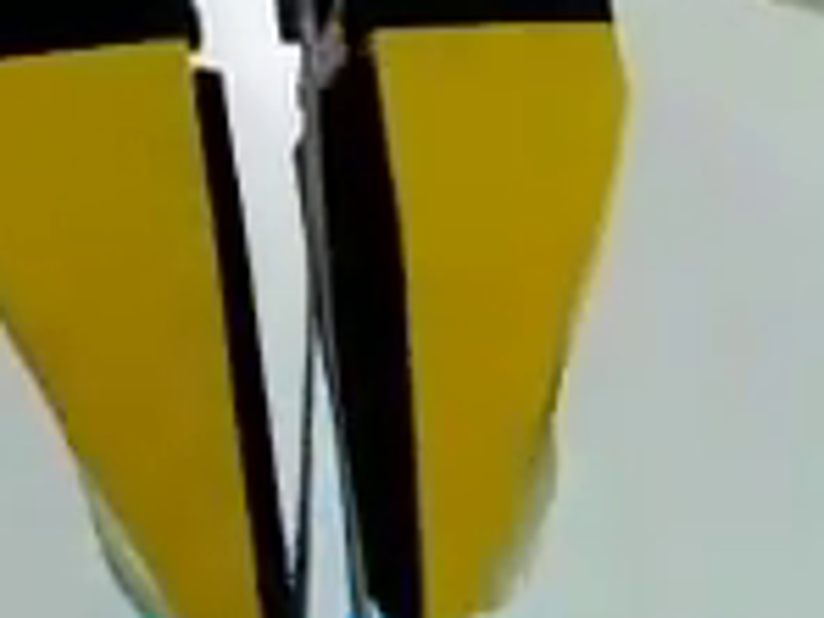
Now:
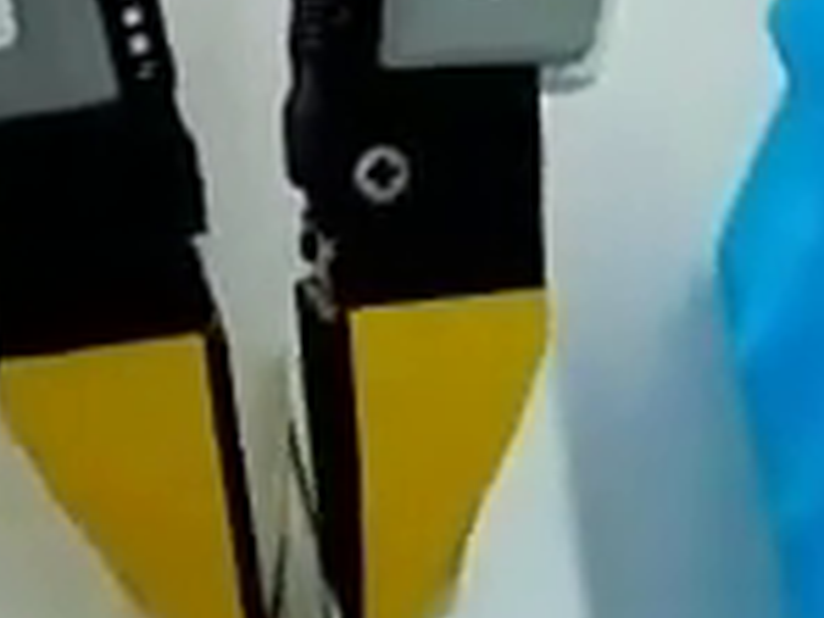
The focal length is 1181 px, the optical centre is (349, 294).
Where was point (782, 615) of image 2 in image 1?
out of view
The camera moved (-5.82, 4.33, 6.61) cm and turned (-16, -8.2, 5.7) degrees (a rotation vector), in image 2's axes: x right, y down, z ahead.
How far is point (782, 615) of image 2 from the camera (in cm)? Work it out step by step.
Match in image 1: out of view, so can't triangulate
Estimated depth ≈ 14.4 cm
